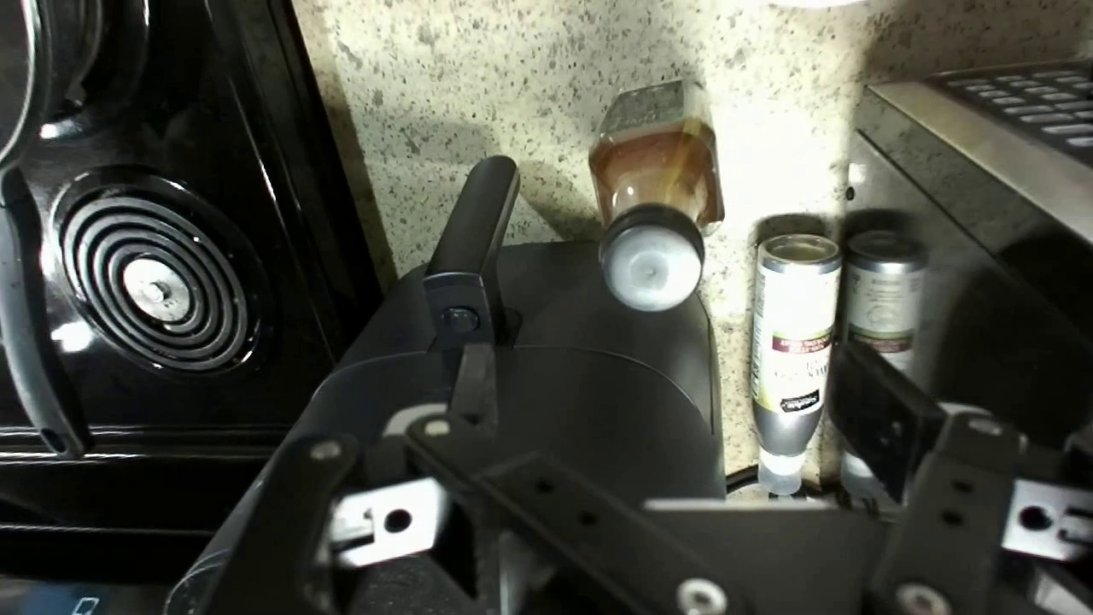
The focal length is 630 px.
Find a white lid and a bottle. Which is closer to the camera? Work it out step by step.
White lid: at (651, 257), depth ~ 24.0 cm
Bottle: at (654, 150), depth ~ 29.0 cm
Comparison: 24.0 < 29.0
Answer: white lid
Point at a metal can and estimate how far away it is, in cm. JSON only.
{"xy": [798, 266], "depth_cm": 40.2}
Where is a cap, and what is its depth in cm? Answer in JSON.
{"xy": [780, 468], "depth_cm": 50.1}
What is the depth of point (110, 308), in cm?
49.1
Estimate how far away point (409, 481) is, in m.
0.11
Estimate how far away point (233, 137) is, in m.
0.41
